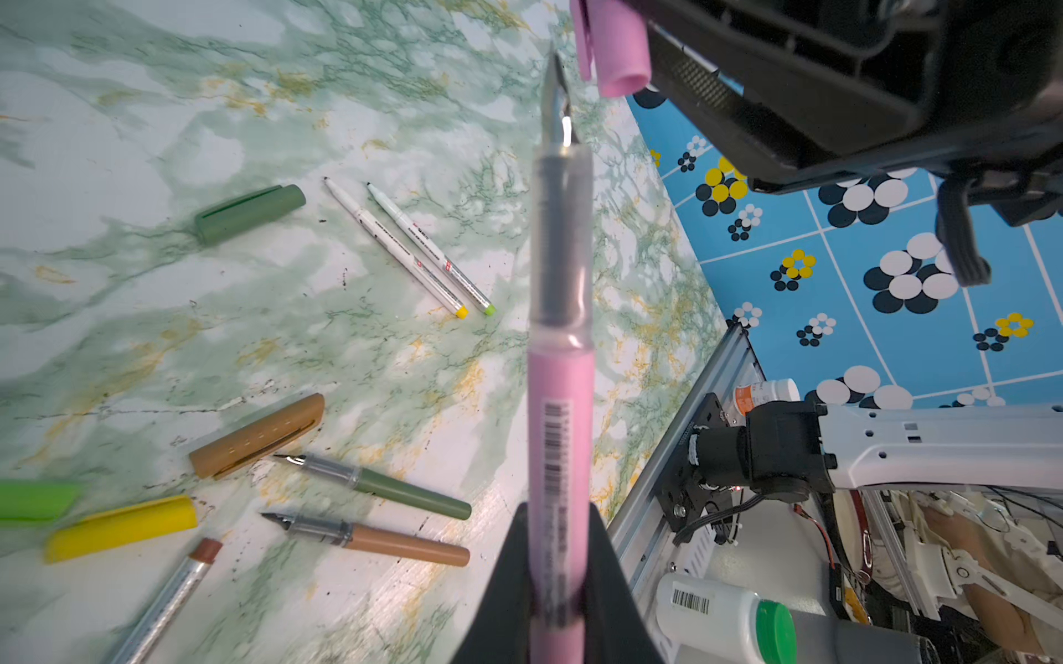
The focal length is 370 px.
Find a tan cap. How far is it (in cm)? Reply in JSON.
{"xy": [259, 433], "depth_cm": 18.9}
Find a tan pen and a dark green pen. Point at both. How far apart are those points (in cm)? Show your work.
Tan pen: at (380, 540), depth ≈ 21.2 cm
Dark green pen: at (391, 488), depth ≈ 22.4 cm
Offset across the image ≈ 2.2 cm
Depth offset = 22.4 - 21.2 = 1.2 cm
Total distance = sqrt(offset across the image^2 + depth offset^2) = sqrt(2.2^2 + 1.2^2) = 2.5 cm
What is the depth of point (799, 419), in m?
0.38
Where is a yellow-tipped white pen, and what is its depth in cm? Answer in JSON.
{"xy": [396, 247], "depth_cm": 26.9}
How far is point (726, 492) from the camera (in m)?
0.46
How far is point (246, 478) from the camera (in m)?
0.19
